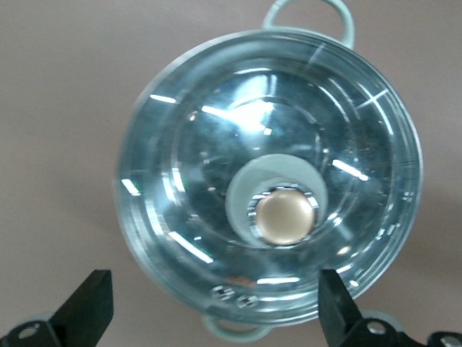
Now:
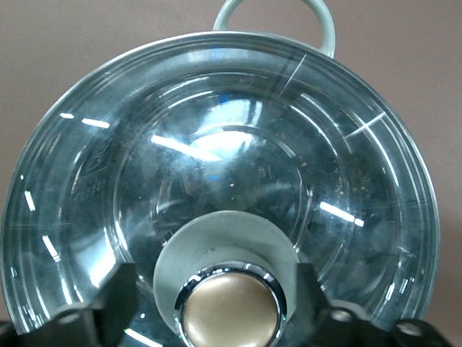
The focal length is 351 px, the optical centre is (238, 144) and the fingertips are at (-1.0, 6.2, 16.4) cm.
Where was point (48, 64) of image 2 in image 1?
[114, 44]
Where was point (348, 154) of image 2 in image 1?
[357, 121]
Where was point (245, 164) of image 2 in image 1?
[277, 127]
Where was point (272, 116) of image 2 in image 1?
[299, 90]
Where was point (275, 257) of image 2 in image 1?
[310, 185]
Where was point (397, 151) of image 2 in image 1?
[395, 119]
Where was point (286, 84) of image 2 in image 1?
[313, 67]
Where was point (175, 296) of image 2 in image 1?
[246, 208]
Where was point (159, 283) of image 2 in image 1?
[232, 201]
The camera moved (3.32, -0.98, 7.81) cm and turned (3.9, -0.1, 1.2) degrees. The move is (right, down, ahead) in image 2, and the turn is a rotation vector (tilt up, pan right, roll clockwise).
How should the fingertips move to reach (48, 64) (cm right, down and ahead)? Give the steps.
Match in image 1: (114, 44)
Lens distortion: small
Without the rotation = (114, 44) rotated by (-3.9, 0.1, -1.2) degrees = (115, 72)
Shift in x = 115 - 48 = 67 px
Pixels from centre = 115 - 238 = -123 px
Depth = (focal length × move right - pixels from centre × move ahead) / shift = (351 × 3.32 - (-123) × 7.81) / 67 = (1165.32 - (-960.63)) / 67 = 2125.95 / 67 = 31.7 cm
Right of the camera ≈ -17.3 cm
Down from the camera ≈ -7.3 cm
From the fingertips = (right, down, depth) - fingertips = (-17.3, -7.3, 31.7) - (-1.0, 6.2, 16.4) = (-16.3, -13.5, 15.3) cm
Between the fingers? no
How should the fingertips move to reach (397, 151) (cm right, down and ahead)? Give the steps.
Match in image 1: (395, 119)
Lens distortion: small, but the shift is too small to rely on once the turn is undone
Estimated depth ≈ 18.8 cm
Right of the camera = (x - centre x) × depth / focal length = (397 - 238) × 18.8 / 351 = 8.5 cm
Down from the camera = (y - centre y) × depth / focal length = (151 - 144) × 18.8 / 351 = 0.4 cm
From the fingertips = (right, down, depth) - fingertips = (8.5, 0.4, 18.8) - (-1.0, 6.2, 16.4) = (9.5, -5.8, 2.4) cm
Between the fingers? no
